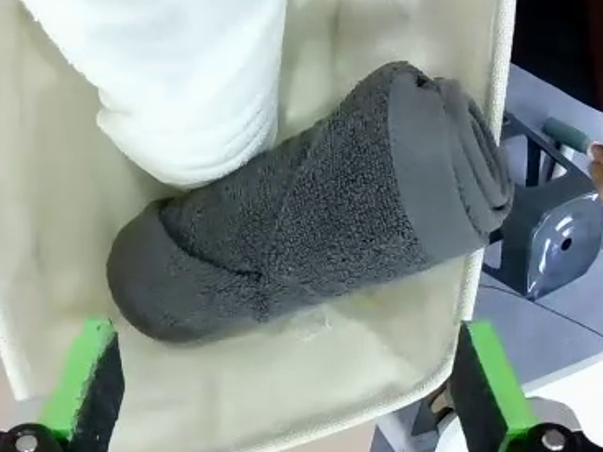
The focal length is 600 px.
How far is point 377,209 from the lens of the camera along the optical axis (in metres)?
0.225

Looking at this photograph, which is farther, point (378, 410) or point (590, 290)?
point (590, 290)

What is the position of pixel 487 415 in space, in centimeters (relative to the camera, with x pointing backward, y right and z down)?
(-11.1, 3.7, 3.8)

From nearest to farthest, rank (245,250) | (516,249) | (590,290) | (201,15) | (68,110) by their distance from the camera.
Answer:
(201,15) → (245,250) → (68,110) → (516,249) → (590,290)

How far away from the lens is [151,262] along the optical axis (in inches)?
10.84

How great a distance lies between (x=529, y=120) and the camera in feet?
5.081

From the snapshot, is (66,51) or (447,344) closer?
(66,51)

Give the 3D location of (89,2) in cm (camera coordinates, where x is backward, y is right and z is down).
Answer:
(-14.6, -5.7, -5.9)

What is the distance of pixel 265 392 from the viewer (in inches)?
12.14

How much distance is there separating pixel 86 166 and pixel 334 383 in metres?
0.176

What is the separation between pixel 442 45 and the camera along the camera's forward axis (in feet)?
0.909

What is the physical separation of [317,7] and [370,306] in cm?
17.4

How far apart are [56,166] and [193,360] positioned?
12.8 cm

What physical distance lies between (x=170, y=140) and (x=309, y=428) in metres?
0.159

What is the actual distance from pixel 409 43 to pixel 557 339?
188.0 cm

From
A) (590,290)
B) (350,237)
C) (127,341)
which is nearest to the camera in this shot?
(350,237)

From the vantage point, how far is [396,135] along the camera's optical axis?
0.217 metres

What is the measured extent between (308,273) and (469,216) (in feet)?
0.234

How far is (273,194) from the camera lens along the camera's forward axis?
0.814 feet

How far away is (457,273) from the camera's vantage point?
29.3 centimetres

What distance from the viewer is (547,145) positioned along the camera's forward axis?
146.4 centimetres

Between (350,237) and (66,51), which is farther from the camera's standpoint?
(350,237)

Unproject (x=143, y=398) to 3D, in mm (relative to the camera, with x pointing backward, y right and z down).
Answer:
(-296, -82, 91)
